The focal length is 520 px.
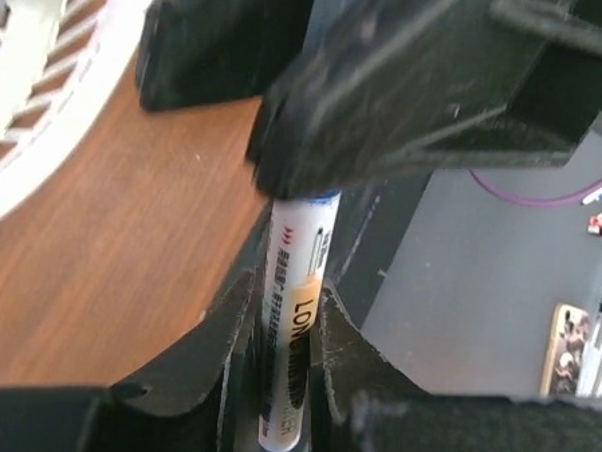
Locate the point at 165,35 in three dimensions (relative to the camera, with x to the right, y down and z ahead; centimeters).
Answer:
(-1.5, -2.1, 5.8)

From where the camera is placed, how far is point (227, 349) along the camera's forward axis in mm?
91

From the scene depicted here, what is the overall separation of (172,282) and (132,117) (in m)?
0.125

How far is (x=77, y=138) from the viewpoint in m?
0.207

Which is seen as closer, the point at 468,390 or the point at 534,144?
the point at 534,144

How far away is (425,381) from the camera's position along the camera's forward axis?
0.551 metres

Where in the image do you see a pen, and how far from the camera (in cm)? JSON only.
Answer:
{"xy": [294, 337], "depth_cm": 11.1}

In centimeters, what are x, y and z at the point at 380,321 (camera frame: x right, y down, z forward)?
(7.7, 9.2, 51.2)

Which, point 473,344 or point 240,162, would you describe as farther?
point 473,344

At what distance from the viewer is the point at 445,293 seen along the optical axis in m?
0.563

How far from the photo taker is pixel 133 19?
21.4cm

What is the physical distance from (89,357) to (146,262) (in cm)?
7.5

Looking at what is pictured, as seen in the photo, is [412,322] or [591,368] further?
[591,368]

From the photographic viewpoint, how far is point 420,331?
0.544m

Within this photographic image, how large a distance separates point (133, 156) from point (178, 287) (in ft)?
0.341

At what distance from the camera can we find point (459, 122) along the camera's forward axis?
0.088 meters

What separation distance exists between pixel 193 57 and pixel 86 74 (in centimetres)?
16.7

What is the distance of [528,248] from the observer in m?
0.643
